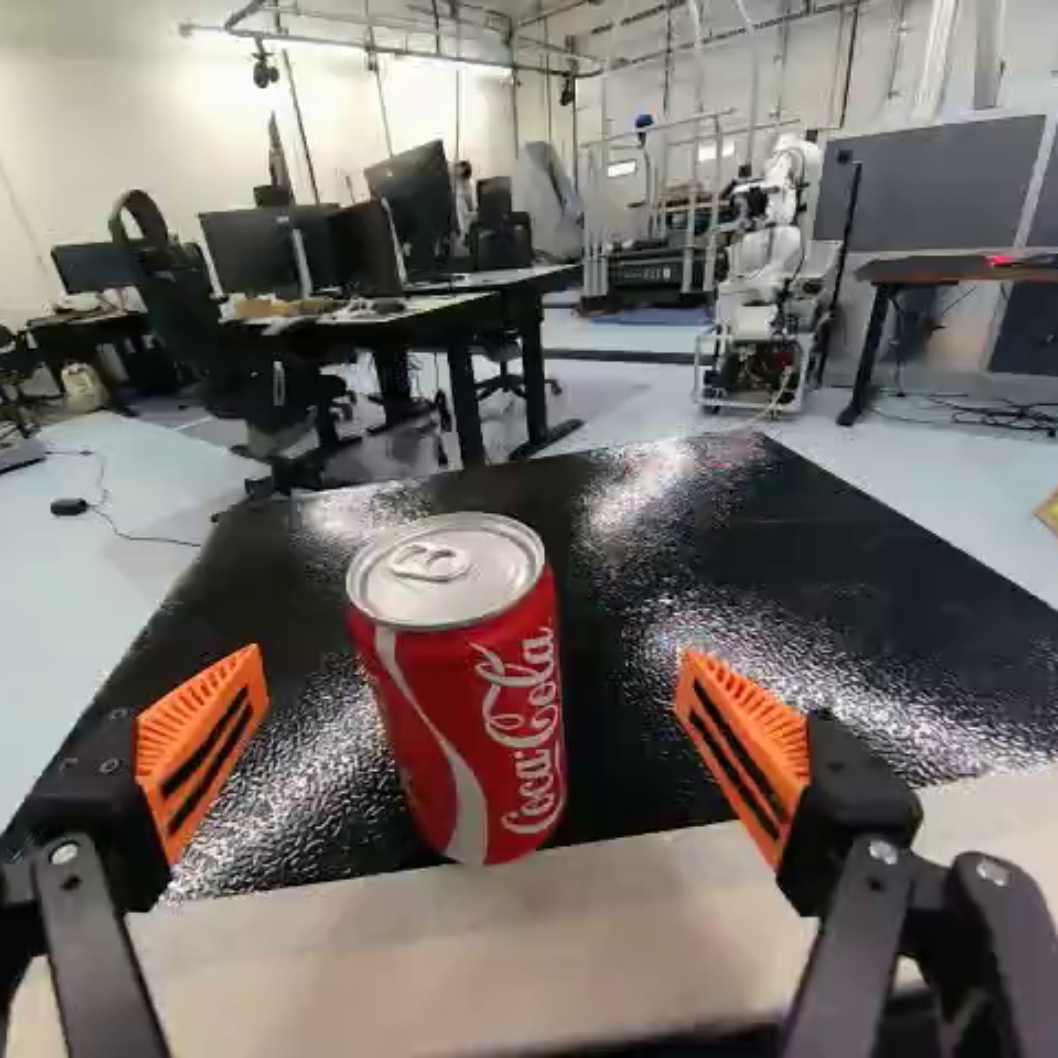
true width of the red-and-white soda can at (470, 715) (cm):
5.1
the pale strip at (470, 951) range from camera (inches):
6.0
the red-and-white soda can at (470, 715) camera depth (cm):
13.9
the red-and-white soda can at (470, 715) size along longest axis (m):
0.113
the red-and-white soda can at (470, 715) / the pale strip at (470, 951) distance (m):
0.075
